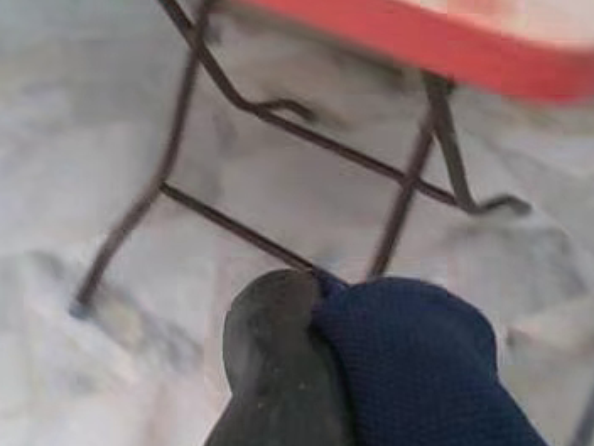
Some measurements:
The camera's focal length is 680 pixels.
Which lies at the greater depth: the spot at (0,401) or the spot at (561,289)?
spot at (561,289)

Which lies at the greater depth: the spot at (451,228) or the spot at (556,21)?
spot at (451,228)

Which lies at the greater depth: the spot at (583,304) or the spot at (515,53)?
spot at (583,304)

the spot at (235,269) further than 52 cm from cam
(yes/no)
Yes.

